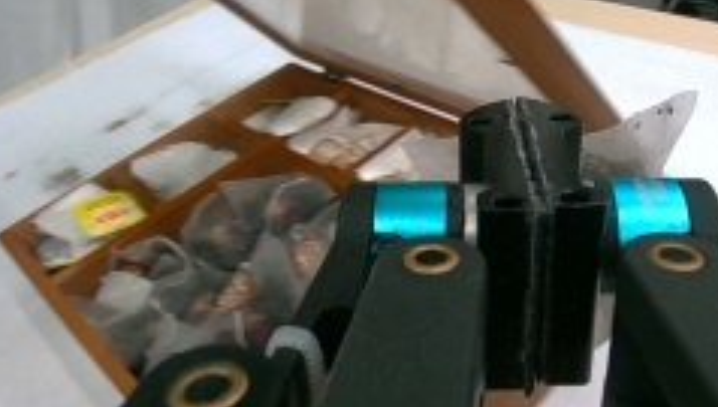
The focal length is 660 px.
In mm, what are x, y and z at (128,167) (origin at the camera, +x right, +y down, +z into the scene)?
(-126, -20, 387)

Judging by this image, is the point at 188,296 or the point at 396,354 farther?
the point at 188,296

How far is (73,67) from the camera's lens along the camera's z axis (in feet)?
2.196

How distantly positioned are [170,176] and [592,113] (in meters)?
0.239

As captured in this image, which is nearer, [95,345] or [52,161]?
[95,345]

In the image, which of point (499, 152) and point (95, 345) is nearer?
point (499, 152)

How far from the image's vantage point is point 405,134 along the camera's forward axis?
0.339 meters

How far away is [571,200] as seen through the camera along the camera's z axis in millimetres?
86

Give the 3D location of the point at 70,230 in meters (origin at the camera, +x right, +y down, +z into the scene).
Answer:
(-0.140, 0.013, 0.350)

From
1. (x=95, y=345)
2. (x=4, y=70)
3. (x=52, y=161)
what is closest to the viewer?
(x=95, y=345)

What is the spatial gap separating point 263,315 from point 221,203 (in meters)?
0.084

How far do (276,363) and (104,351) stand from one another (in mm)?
239

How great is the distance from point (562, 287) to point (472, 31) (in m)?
0.117

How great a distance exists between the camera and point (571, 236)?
84mm

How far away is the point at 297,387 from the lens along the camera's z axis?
2.53 inches

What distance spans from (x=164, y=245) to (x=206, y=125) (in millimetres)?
100

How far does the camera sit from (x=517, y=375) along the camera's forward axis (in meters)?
0.093

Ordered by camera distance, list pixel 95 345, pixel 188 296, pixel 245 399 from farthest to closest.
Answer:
pixel 188 296
pixel 95 345
pixel 245 399

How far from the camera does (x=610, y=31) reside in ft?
1.609

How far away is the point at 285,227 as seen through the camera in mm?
317

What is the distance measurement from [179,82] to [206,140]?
0.603 feet

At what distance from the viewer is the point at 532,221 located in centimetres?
8.4

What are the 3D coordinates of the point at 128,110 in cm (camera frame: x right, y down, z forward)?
(-18.2, -7.6, 55.9)
